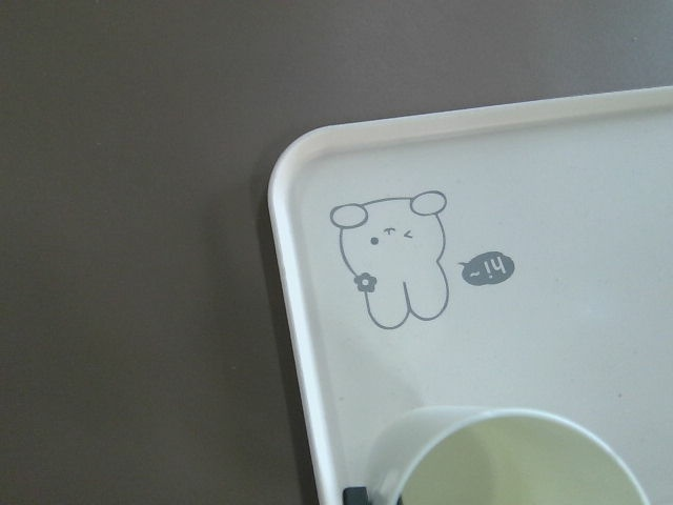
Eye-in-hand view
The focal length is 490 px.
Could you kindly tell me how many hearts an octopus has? An octopus has three hearts.
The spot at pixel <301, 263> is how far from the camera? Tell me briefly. That's 23.0 cm.
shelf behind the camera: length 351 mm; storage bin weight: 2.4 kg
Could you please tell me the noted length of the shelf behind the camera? 351 mm
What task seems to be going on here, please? It may be that a pale, cup-like object is being placed on or lifted from a white tray, though a single photo can't confirm it.
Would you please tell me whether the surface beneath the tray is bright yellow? No, the surface beneath the tray is dark greyish brown.
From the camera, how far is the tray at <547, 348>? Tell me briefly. 24.5 cm, roughly.
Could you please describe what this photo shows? A white tray with rounded corners and a raised rim rests on a plain dark surface. A simple grey cartoon animal and a small speech bubble are printed near the tray's corner. A pale, round-rimmed object that looks like a cup is partly visible at the bottom edge.
